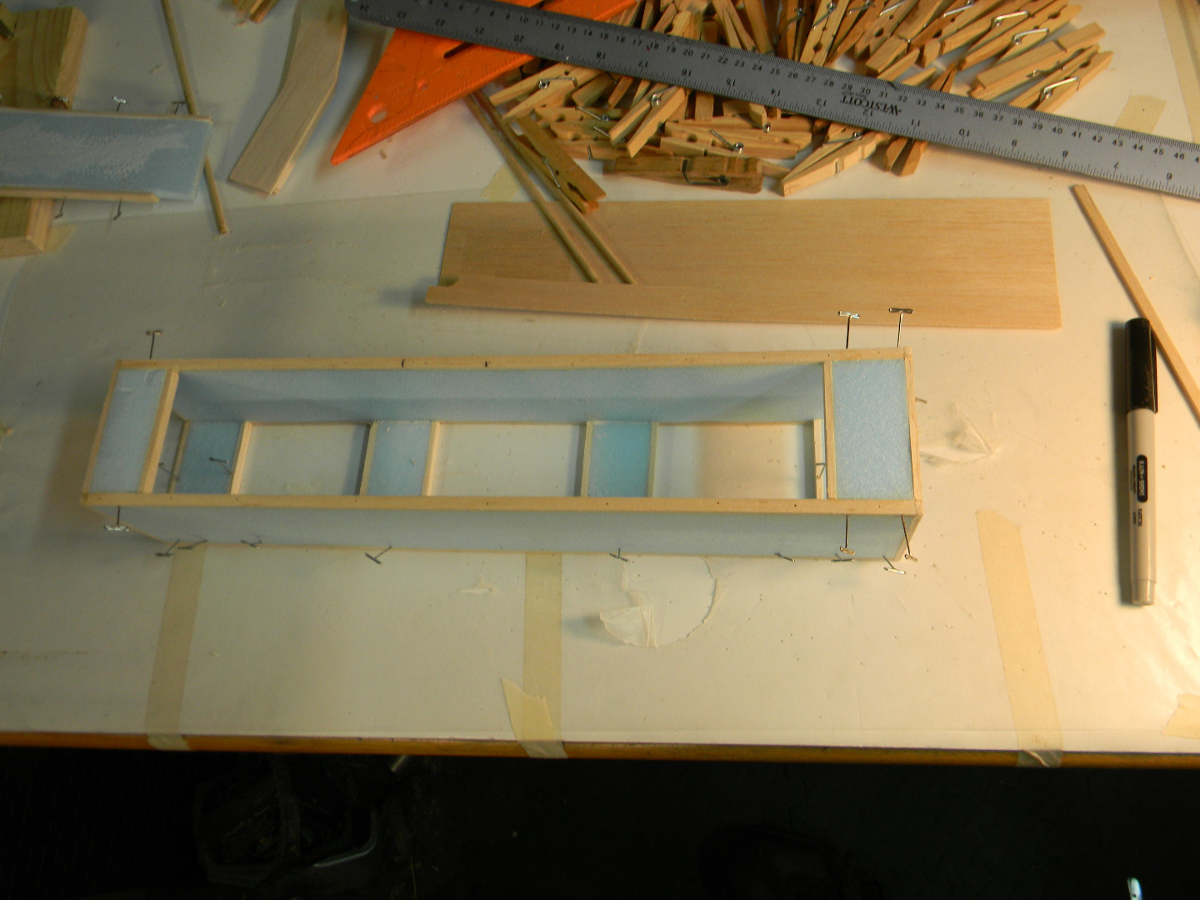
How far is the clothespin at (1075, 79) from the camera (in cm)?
52.4
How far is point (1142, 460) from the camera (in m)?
0.439
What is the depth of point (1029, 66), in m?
0.520
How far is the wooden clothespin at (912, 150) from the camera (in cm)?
53.0
